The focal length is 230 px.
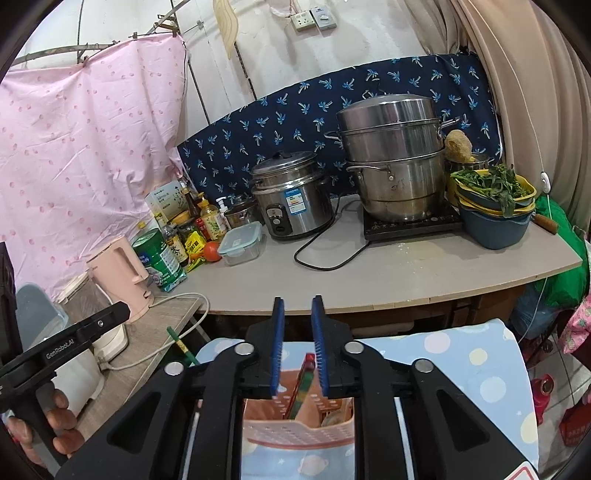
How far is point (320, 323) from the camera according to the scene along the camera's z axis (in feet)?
0.317

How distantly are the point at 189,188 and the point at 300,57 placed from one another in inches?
33.43

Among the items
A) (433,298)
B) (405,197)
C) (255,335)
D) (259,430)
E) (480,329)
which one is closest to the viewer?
(255,335)

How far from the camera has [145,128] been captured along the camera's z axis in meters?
0.740

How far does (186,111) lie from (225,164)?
0.420 m

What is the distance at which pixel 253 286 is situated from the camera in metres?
0.597

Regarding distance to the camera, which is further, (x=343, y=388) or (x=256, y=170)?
(x=256, y=170)

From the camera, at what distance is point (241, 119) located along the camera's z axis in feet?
2.752

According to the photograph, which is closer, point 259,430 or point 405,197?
point 259,430

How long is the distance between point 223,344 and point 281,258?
0.305 meters

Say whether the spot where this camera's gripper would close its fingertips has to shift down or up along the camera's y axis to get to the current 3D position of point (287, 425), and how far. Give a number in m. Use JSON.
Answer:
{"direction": "down", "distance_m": 0.141}

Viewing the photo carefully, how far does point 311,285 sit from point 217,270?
377 mm

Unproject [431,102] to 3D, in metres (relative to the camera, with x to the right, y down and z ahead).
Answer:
(0.323, -0.350, 0.395)

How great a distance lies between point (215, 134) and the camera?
35.62 inches

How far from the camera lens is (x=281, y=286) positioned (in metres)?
0.563

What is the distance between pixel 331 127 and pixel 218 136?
0.502m

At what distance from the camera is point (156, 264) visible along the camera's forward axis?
666mm

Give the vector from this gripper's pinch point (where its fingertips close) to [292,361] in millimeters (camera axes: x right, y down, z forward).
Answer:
(-10, 177, 267)

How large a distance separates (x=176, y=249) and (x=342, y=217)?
0.657 metres

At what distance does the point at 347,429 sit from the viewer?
20.0 centimetres

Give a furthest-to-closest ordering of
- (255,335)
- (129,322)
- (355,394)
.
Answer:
(129,322) → (255,335) → (355,394)

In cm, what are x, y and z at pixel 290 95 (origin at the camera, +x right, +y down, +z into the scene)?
(-2.7, -58.9, 74.3)

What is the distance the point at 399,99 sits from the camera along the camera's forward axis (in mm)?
381

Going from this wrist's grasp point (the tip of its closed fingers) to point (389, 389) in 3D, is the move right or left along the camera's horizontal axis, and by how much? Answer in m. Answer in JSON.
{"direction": "right", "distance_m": 0.027}

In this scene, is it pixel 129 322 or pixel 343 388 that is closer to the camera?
pixel 343 388

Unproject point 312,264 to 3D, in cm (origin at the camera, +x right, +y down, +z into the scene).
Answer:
(4.1, 4.3, 60.3)

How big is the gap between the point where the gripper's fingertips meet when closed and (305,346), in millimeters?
330
